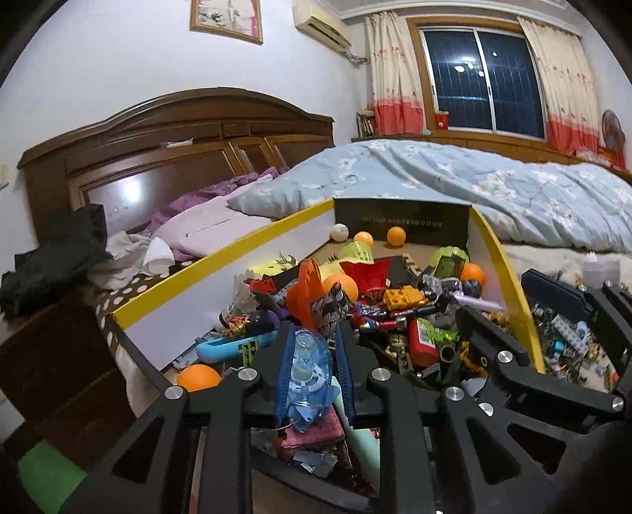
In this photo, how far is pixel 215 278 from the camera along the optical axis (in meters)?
0.286

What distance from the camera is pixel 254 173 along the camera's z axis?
103.9 cm

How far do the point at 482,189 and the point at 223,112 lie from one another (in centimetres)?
116.5

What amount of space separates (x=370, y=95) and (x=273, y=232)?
2726 mm

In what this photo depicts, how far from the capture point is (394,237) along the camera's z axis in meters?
0.470

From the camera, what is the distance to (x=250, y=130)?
3.765 ft

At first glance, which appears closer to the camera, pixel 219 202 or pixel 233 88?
pixel 219 202

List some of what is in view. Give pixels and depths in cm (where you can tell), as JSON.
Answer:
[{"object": "clear blue plastic toy", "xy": [306, 376]}, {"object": "yellow-rimmed cardboard box", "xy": [221, 273], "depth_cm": 29.6}]

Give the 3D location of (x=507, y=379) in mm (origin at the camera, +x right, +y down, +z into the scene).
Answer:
(72, 43, 62)

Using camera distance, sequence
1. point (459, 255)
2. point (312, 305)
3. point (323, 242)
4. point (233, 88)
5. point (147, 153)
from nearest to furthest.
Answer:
point (312, 305) → point (459, 255) → point (323, 242) → point (147, 153) → point (233, 88)

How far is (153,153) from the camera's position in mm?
706

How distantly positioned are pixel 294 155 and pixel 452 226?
1.171 meters

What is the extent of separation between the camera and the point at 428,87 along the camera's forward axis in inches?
75.05

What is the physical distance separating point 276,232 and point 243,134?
3.352 feet

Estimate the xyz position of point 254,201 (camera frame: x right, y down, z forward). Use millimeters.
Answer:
(-189, -199, 717)

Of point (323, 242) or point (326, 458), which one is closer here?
point (326, 458)

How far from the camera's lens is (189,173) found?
822 millimetres

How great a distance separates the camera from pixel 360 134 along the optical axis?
237.4 centimetres
